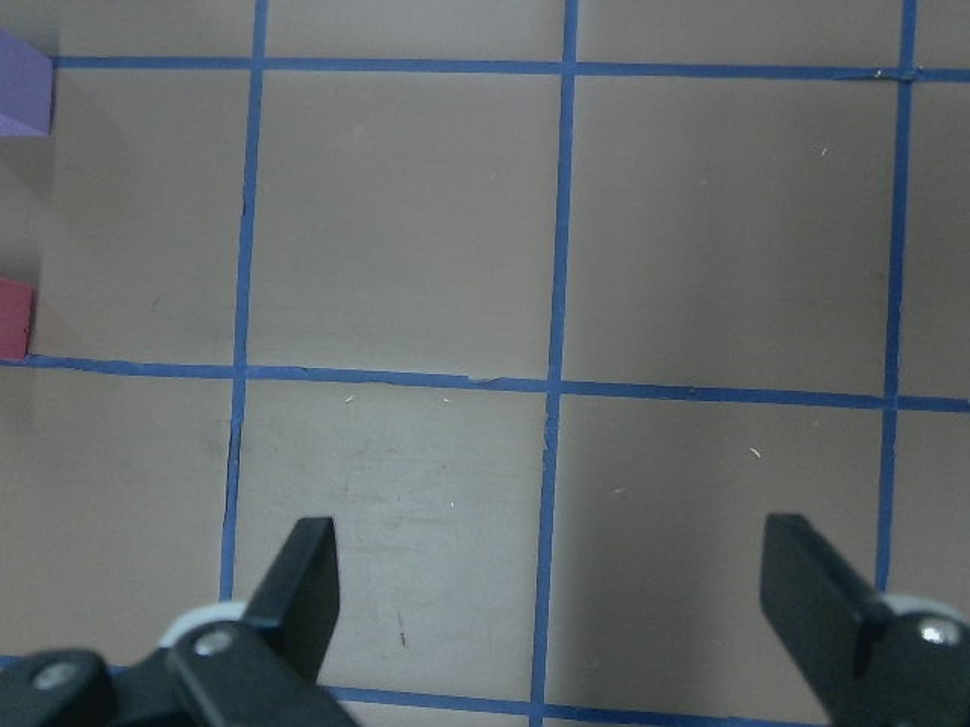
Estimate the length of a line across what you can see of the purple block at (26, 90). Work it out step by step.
Physical size ≈ 6.6 cm
Edge pixels: (26, 44), (26, 135)
Apparent size = 135 − 44 = 91 px
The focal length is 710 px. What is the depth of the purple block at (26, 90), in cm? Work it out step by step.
Depth = focal length × physical size / apparent size = 710 × 6.6 / 91 = 51.5 cm
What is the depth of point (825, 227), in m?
0.514
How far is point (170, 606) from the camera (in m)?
0.543
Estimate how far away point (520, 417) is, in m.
0.527
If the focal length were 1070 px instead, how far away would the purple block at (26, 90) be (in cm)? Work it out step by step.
Depth = focal length × physical size / apparent size = 1070 × 6.6 / 91 = 77.6 cm
